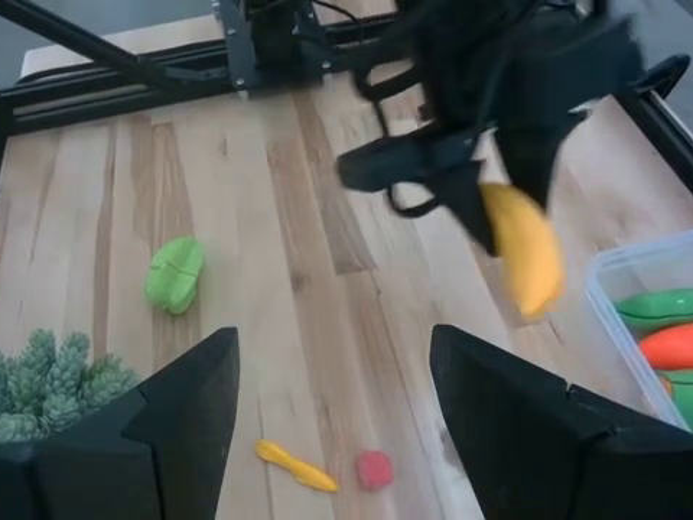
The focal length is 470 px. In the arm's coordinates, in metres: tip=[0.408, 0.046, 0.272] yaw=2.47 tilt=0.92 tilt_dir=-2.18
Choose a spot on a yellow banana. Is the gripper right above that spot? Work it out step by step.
Yellow banana: pixel (308, 474)
Going straight down, the gripper lands at: (337, 487)
Gap right in the picture ≈ -0.022 m
Gap up in the picture ≈ 0.010 m
Picture right, in the arm's axes = (cos(yaw), sin(yaw)) = (cos(2.47), sin(2.47)) = (-0.783, 0.622)
Picture up, in the arm's axes = (-sin(yaw), cos(yaw)) = (-0.622, -0.783)
Move = gap right × picture right + gap up × picture up = -0.022 × (-0.783, 0.622) + 0.010 × (-0.622, -0.783) = (0.011, -0.022) m
Goal = tip + move = (0.408, 0.046) + (0.011, -0.022) = (0.419, 0.024) m
Length of the move = √(0.011² + (-0.022)²) = 0.025 m
Lined up (within 0.02 m)? 0.025 ≥ 0.02, so no
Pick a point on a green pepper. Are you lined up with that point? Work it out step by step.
Green pepper: pixel (670, 308)
Going straight down, the gripper lands at: (337, 487)
Gap right in the picture ≈ 0.270 m
Gap up in the picture ≈ 0.123 m
Picture right, in the arm's axes = (cos(yaw), sin(yaw)) = (cos(2.47), sin(2.47)) = (-0.783, 0.622)
Picture up, in the arm's axes = (-sin(yaw), cos(yaw)) = (-0.622, -0.783)
Move = gap right × picture right + gap up × picture up = 0.270 × (-0.783, 0.622) + 0.123 × (-0.622, -0.783) = (-0.288, 0.072) m
Goal = tip + move = (0.408, 0.046) + (-0.288, 0.072) = (0.120, 0.118) m
Length of the move = √((-0.288)² + 0.072²) = 0.297 m
Lined up (within 0.02 m)? 0.297 ≥ 0.02, so no
